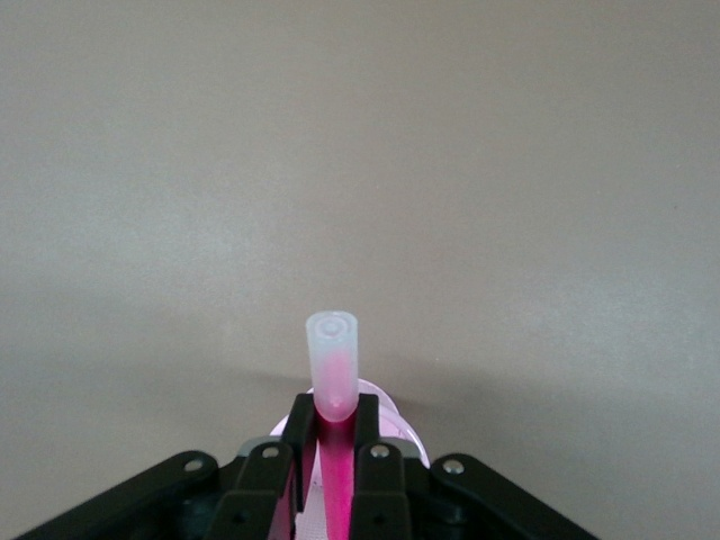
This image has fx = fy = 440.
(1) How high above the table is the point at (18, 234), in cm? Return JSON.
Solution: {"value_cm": 0.0}
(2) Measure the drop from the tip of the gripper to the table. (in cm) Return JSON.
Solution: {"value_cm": 15.7}
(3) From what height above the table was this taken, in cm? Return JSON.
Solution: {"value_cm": 32.7}
